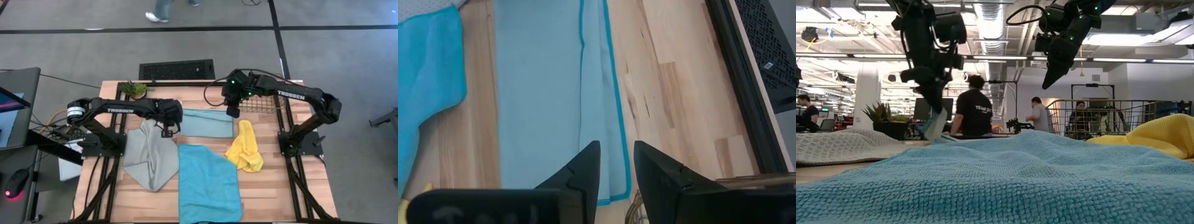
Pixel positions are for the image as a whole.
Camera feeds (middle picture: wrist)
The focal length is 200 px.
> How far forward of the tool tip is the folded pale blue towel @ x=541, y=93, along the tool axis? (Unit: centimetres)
Roughly 16.7 centimetres.
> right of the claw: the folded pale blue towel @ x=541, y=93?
No.
